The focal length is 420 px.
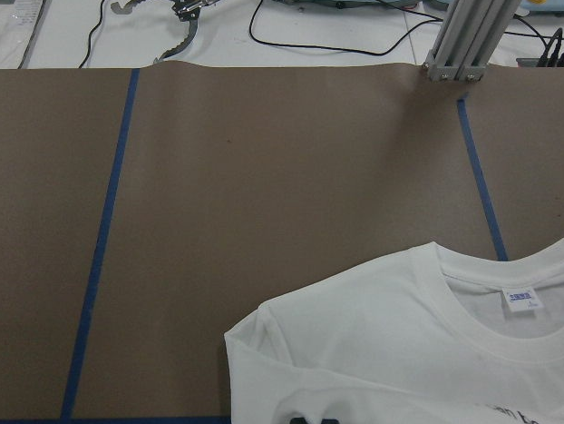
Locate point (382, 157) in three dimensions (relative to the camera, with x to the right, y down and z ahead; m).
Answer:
(0.113, -0.061, 0.474)

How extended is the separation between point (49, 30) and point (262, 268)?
605 millimetres

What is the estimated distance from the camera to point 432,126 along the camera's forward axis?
496mm

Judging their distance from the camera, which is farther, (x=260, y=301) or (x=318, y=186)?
(x=318, y=186)

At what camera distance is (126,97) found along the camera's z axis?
0.512 m

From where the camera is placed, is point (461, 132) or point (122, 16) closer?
point (461, 132)

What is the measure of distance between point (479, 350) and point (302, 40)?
55.6 centimetres

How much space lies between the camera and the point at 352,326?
381 millimetres

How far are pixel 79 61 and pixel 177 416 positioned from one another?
584 millimetres

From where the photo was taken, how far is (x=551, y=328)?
38.1 centimetres

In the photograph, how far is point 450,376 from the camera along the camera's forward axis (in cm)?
36.0

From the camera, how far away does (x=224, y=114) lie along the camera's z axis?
19.71 inches

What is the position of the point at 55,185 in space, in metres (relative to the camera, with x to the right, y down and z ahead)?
(-0.242, -0.028, 0.453)

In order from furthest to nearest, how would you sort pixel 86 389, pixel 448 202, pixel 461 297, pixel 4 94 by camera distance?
pixel 4 94, pixel 448 202, pixel 461 297, pixel 86 389

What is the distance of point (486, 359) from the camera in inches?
14.47

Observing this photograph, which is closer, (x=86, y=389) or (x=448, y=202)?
(x=86, y=389)

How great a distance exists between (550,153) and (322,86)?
0.904ft

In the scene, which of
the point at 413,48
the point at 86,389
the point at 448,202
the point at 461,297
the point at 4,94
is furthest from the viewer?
the point at 413,48

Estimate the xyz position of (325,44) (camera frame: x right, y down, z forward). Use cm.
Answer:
(7.2, -28.2, 71.2)

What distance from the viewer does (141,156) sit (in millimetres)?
471

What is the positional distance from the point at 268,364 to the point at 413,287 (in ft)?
0.508

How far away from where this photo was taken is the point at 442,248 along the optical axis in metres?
0.420

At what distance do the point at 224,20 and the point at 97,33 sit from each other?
21.5cm
